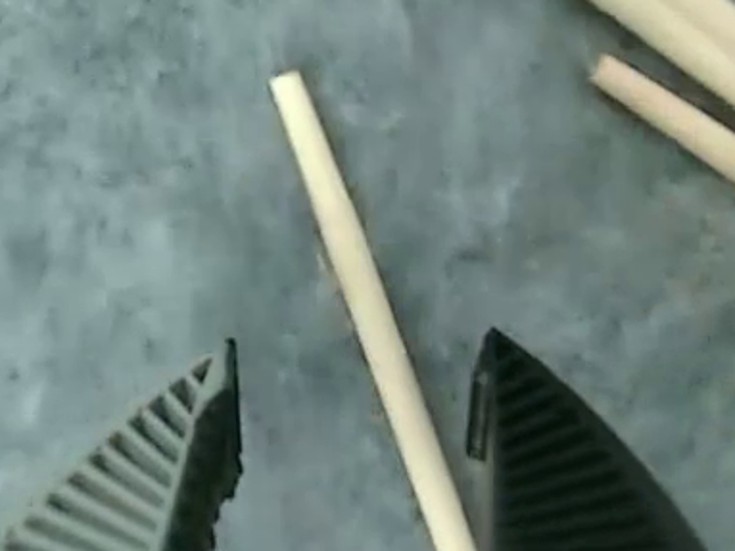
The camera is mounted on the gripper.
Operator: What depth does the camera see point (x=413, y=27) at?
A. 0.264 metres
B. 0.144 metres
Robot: B. 0.144 metres
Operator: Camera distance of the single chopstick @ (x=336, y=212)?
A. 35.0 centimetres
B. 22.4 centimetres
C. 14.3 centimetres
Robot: C. 14.3 centimetres
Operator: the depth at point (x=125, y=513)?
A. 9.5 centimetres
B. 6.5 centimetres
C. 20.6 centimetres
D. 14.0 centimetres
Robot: A. 9.5 centimetres
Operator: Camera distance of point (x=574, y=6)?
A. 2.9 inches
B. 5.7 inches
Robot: B. 5.7 inches
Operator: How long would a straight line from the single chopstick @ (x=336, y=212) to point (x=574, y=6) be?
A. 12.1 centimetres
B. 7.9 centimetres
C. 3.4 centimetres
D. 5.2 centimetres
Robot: D. 5.2 centimetres
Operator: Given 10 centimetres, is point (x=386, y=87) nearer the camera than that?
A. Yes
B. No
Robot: B. No
